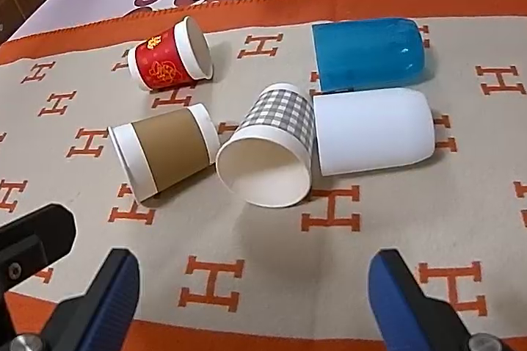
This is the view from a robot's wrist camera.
Say someone nudges the blue plastic cup at column 371, row 53 straight away from the middle of the picture. Would it slide right or left? Answer: right
If the picture stays fixed, which way must the frame move to put the blue plastic cup at column 371, row 53 in the centre, left or right? Answer: right
With pixel columns counted from the left edge, is the centre column minus the white plastic cup at column 363, row 128's column positive or negative? Answer: negative
After rotating the image 180 degrees, would the blue plastic cup at column 371, row 53 be shown higher than the white plastic cup at column 363, row 128? Answer: no
